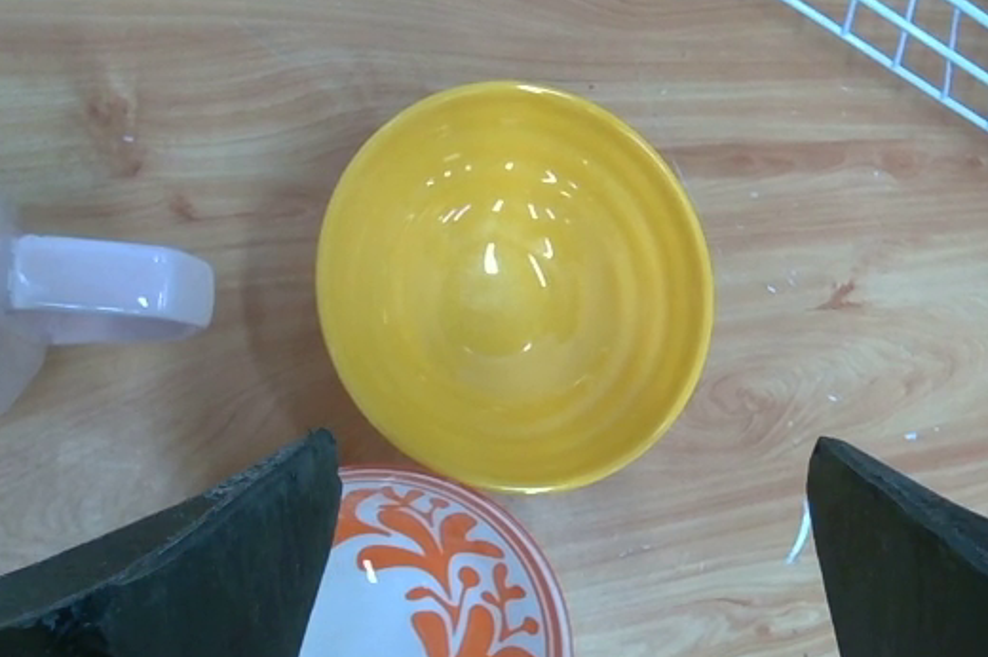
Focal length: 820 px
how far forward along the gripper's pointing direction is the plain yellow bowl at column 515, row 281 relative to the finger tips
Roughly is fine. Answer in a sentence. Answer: The approach-axis offset between the TCP and the plain yellow bowl at column 515, row 281 is 12 centimeters.
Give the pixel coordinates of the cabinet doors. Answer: I can't spot any cabinet doors.
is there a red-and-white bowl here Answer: yes
